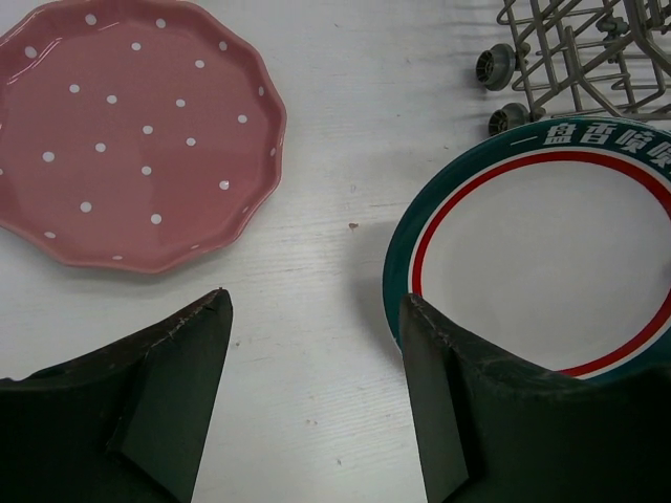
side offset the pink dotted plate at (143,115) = Left 122 mm.
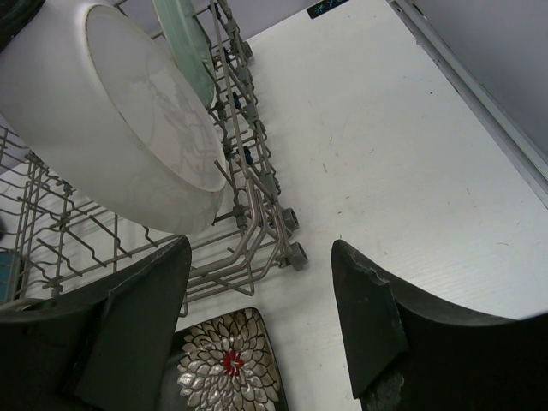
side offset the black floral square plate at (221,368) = Left 54 mm.
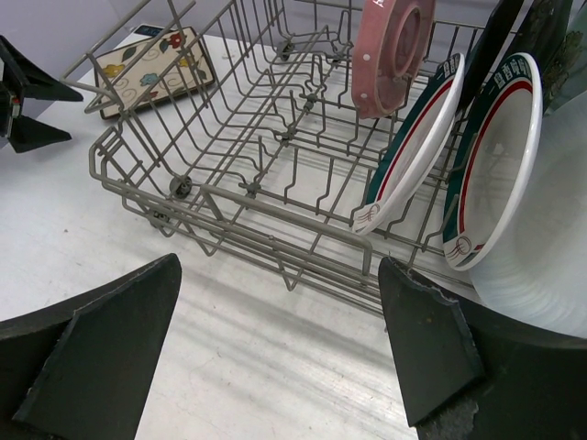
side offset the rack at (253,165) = Left 54 mm.
